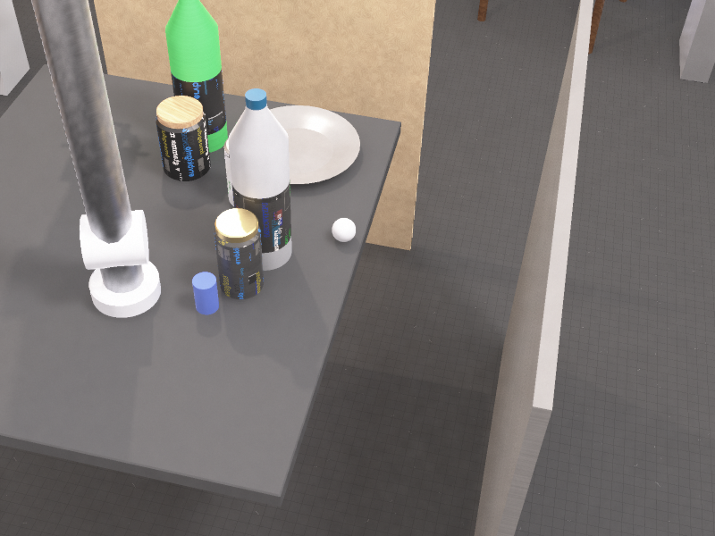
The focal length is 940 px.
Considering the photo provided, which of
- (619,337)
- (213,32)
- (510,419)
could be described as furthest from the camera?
(619,337)

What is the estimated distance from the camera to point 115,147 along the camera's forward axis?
123.8cm

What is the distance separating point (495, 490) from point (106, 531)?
2.811 feet

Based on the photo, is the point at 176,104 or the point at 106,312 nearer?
the point at 106,312

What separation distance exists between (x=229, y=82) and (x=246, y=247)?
0.880 meters

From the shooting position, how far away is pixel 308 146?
1.725 m

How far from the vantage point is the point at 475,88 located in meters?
2.905

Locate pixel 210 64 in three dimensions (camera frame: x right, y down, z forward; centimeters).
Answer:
(-24.9, -34.5, 158.6)

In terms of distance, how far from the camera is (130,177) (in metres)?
1.656

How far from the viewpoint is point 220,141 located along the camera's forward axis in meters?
1.710

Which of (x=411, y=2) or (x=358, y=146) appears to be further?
(x=411, y=2)

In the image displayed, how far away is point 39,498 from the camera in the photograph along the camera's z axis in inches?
73.94

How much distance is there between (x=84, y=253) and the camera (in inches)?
52.66

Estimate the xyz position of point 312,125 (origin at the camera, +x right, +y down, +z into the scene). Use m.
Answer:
(-0.085, -0.269, 1.764)

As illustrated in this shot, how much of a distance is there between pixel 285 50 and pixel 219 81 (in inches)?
18.09

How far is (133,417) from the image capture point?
1303 mm

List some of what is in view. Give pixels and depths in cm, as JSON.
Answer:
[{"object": "cylinder", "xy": [206, 293], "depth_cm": 140.4}, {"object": "bottle", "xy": [263, 176], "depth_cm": 136.5}, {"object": "jar", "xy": [239, 254], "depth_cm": 138.3}, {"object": "ball", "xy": [343, 230], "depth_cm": 152.9}]

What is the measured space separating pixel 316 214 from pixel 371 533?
2.196 feet
